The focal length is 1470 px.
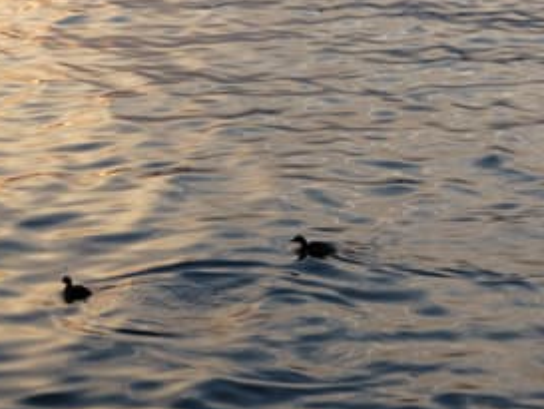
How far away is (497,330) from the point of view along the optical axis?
15.0 meters

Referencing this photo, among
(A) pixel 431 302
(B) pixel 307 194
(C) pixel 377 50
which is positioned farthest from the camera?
(C) pixel 377 50

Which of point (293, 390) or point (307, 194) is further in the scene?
point (307, 194)

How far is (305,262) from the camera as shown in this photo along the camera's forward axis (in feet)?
54.7

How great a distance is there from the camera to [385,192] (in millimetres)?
19635

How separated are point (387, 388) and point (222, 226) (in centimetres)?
500

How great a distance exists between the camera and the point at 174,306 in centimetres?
1564

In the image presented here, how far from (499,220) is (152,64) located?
11.1 m

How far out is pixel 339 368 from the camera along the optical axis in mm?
13996

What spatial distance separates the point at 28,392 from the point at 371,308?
3.86 meters

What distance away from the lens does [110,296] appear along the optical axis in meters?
15.9

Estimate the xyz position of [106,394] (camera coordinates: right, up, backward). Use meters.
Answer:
(-1.52, -1.75, -13.48)

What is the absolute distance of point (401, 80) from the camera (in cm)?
2617

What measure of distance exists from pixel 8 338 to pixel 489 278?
17.6ft

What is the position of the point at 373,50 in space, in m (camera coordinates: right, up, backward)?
(1.96, 2.96, -28.71)

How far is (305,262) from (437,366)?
298 centimetres

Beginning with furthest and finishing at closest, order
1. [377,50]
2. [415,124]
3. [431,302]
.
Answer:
1. [377,50]
2. [415,124]
3. [431,302]

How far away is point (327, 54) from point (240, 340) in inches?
567

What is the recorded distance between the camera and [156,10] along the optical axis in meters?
33.3

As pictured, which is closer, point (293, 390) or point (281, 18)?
point (293, 390)

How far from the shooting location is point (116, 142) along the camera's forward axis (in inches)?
879

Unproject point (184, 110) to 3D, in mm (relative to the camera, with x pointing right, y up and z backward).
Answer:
(-1452, 1549, -24360)

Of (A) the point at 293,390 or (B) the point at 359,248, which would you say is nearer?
(A) the point at 293,390
